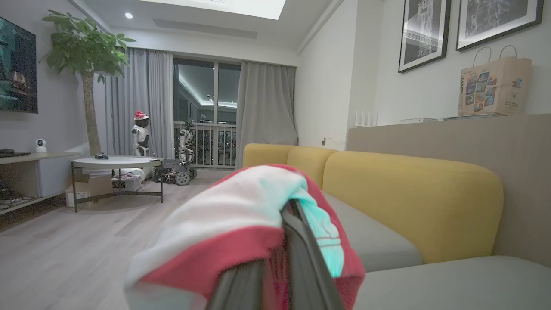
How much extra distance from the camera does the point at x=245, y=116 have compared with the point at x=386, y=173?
2.49 m
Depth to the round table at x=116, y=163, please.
1.90 m
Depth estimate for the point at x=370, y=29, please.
2.09 m
